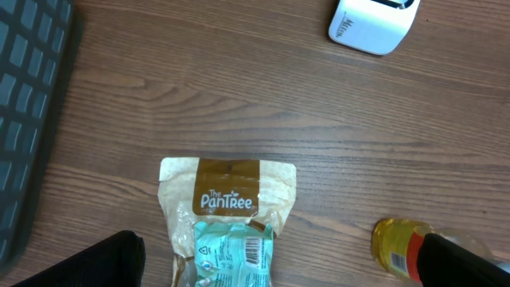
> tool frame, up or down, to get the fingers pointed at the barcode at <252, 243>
down
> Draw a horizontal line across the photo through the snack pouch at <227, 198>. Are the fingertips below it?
yes
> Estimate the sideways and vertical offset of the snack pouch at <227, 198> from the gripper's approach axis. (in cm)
5.0 cm to the left / 10.5 cm down
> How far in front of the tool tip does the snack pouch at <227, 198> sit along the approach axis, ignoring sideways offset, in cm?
17.2 cm
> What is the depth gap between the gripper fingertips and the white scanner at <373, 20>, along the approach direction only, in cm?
28.6 cm
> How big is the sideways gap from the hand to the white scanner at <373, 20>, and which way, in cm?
11.4 cm to the right
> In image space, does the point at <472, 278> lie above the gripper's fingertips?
no
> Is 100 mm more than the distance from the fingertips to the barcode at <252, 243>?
no
